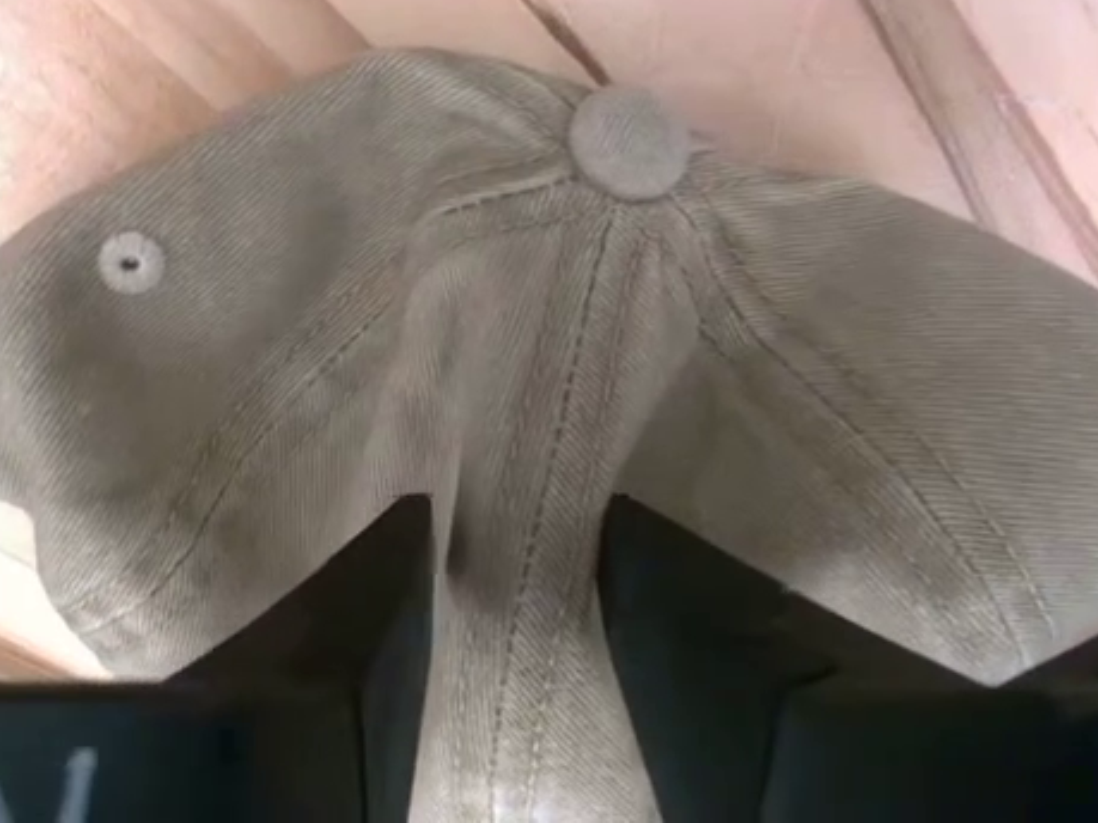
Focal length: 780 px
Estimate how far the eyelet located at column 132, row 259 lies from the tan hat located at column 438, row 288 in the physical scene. Best guess: 43 millimeters.
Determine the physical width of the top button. It's about 16 millimeters across.
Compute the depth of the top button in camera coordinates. The depth is 104 millimeters.
